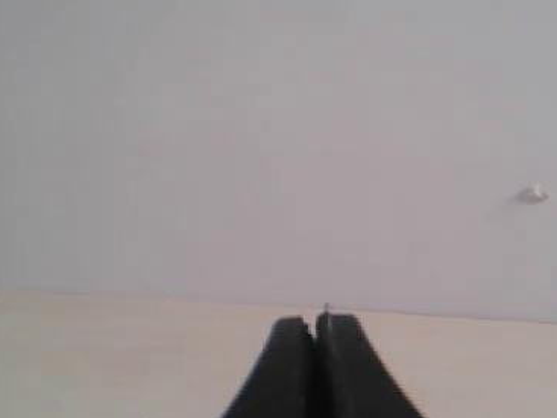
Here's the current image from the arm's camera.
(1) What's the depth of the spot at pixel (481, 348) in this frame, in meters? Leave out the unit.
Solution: 0.660
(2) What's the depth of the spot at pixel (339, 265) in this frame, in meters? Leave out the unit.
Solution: 0.712
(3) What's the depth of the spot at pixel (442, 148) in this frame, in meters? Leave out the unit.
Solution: 0.652
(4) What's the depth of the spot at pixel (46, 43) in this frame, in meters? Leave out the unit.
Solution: 0.663
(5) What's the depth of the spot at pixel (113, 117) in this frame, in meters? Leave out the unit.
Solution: 0.682
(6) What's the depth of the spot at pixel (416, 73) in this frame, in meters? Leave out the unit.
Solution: 0.629
